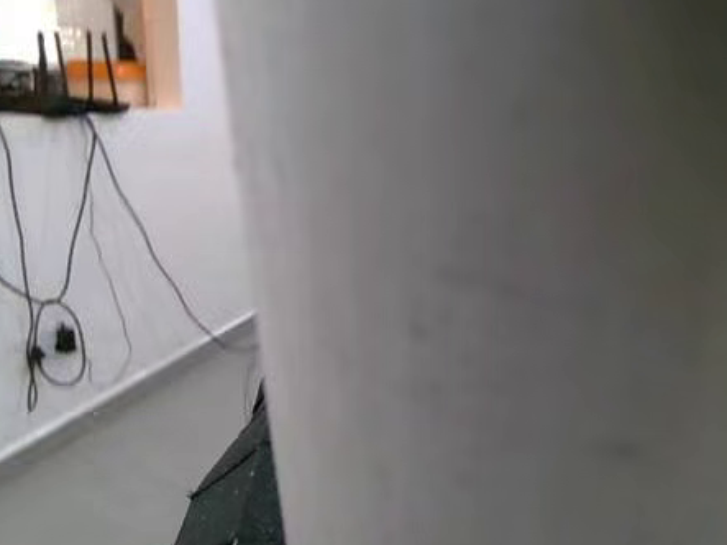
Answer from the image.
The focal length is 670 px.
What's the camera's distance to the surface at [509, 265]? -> The camera sees the surface at [509, 265] at a depth of 1.9 inches.
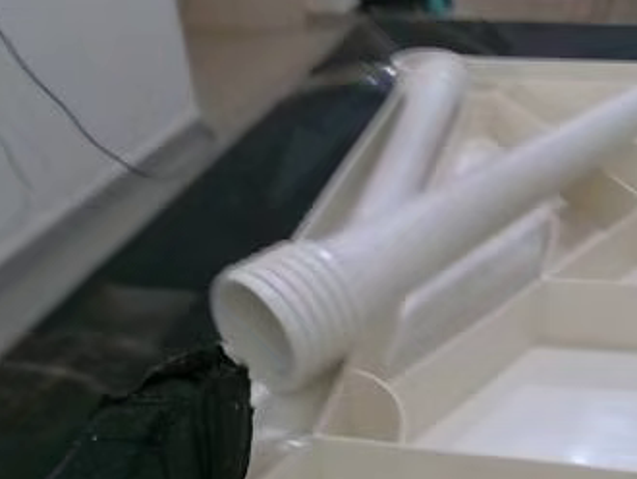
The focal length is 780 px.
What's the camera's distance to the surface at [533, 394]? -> The camera sees the surface at [533, 394] at a depth of 10.5 inches.
